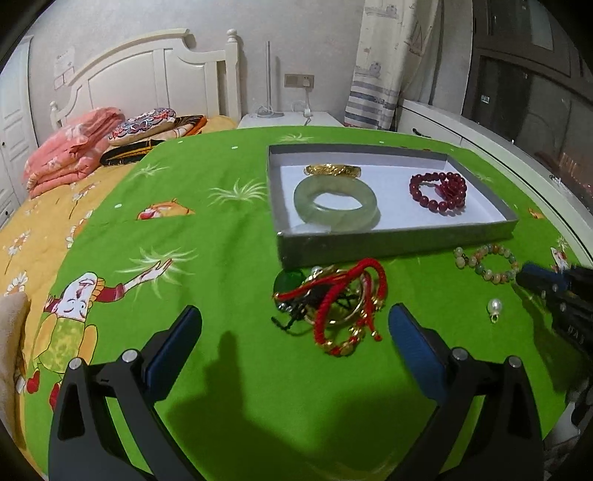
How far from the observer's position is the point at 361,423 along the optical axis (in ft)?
0.299

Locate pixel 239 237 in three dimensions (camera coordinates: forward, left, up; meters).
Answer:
(0.191, 0.047, 0.005)

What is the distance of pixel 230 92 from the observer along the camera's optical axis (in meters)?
1.079

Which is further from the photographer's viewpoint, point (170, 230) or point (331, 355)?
point (170, 230)

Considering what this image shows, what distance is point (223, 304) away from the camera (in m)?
0.145

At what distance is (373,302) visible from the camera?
0.141m

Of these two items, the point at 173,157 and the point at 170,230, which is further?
the point at 173,157

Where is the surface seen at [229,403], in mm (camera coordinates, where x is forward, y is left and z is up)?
(99, 36, -88)

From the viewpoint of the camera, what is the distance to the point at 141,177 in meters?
0.285

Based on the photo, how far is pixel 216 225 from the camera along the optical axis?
7.95 inches

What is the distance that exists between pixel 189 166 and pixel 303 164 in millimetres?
169

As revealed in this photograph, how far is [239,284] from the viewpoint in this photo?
15.7 cm

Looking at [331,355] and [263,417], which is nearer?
[263,417]

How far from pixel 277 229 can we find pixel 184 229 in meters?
0.105

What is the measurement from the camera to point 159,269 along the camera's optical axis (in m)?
0.162

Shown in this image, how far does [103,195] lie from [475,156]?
1.165m

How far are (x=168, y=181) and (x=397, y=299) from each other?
29.9 centimetres
